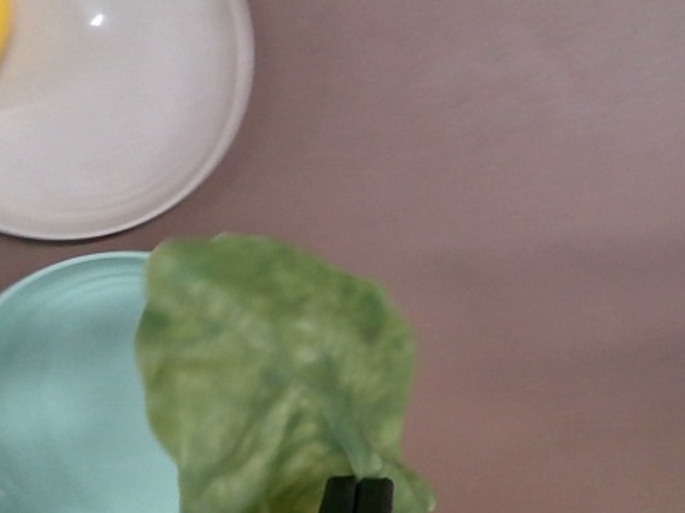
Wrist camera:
From the camera's point of view, which is nearer: the mint plate at pixel [37, 423] or the lettuce at pixel [272, 389]?
A. the lettuce B. the mint plate
=> A
how about the surface at [544, 119], is it farther than 200 mm from the camera
A. Yes B. No
=> A
Range to the surface at [586, 41]?
A. 381 mm B. 647 mm
=> A
